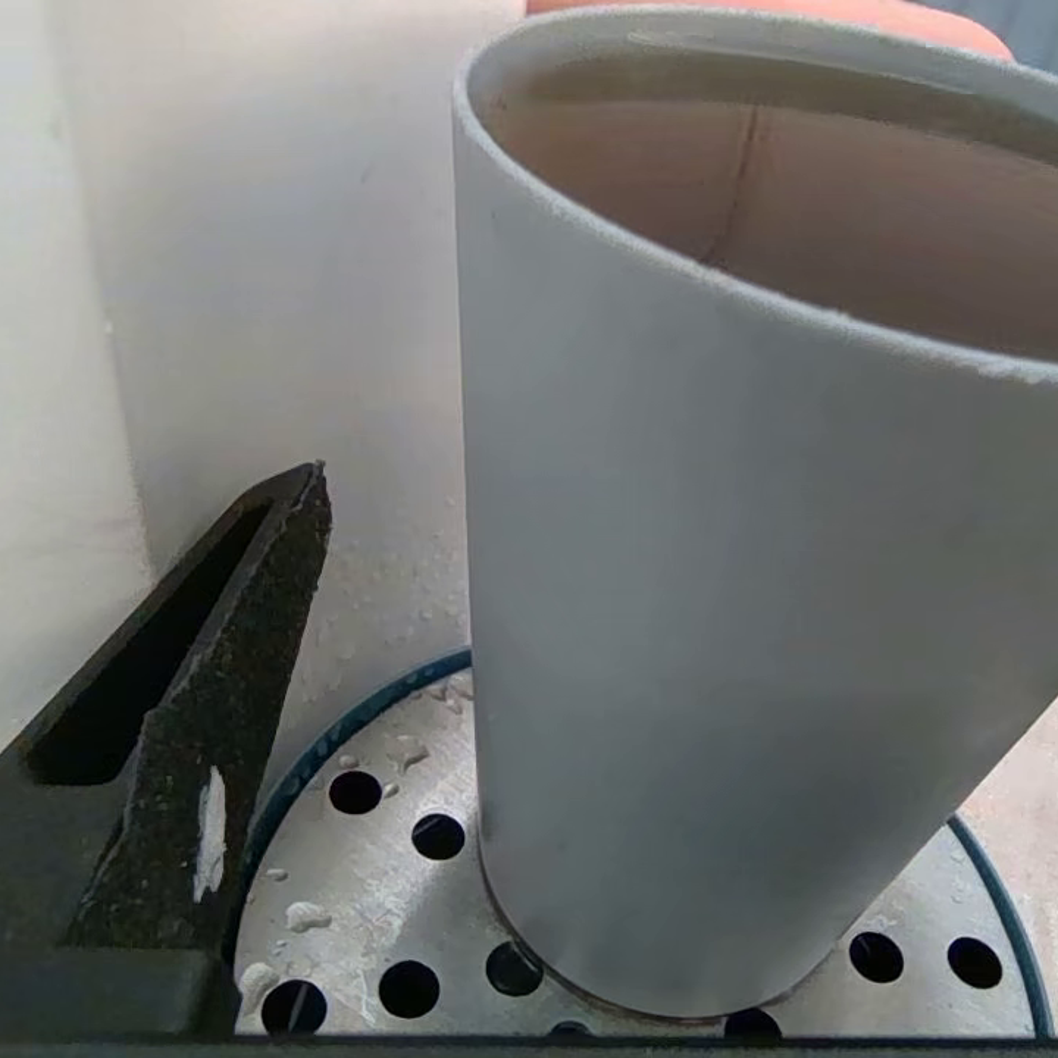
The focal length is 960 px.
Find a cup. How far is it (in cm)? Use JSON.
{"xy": [822, 244], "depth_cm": 10.7}
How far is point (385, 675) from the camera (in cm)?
17.3
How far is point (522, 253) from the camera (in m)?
0.062
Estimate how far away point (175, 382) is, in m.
0.093
